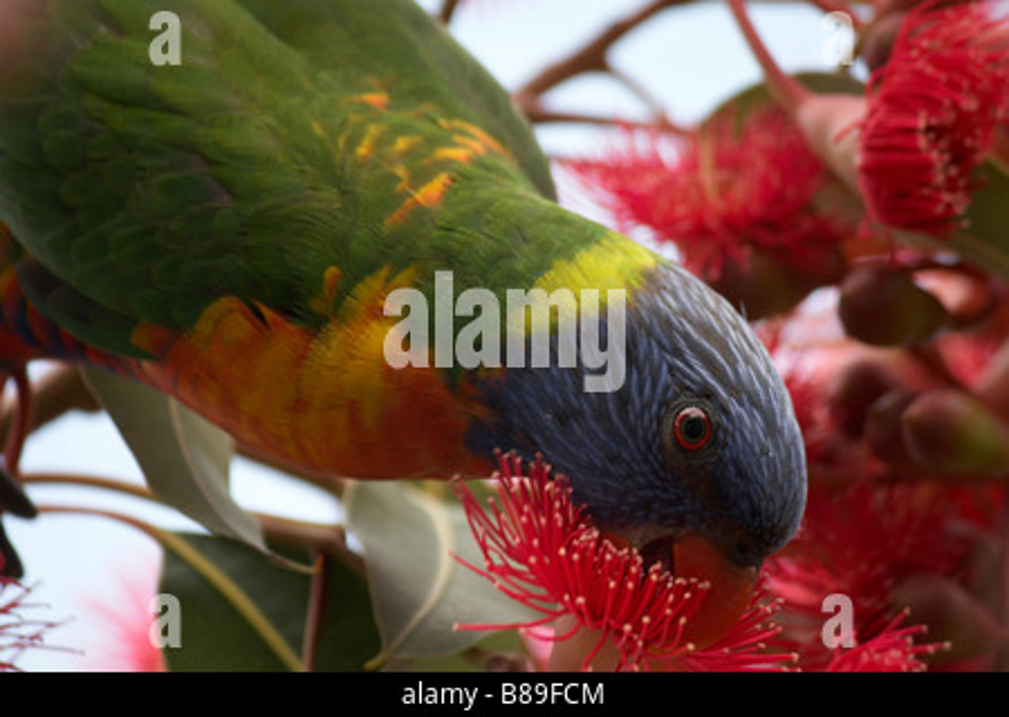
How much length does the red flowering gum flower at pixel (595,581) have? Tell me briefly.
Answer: I'd guess 5.1 cm.
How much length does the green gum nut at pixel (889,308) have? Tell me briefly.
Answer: I'd guess 1.8 cm.
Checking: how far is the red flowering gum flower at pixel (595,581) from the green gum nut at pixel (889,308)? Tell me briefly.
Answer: 7.8 cm
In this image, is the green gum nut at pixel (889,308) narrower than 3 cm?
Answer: Yep
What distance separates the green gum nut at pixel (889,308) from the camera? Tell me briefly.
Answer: The depth is 31.9 cm.
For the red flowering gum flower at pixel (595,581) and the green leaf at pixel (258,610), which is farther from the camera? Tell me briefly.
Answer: The green leaf sits farther back.
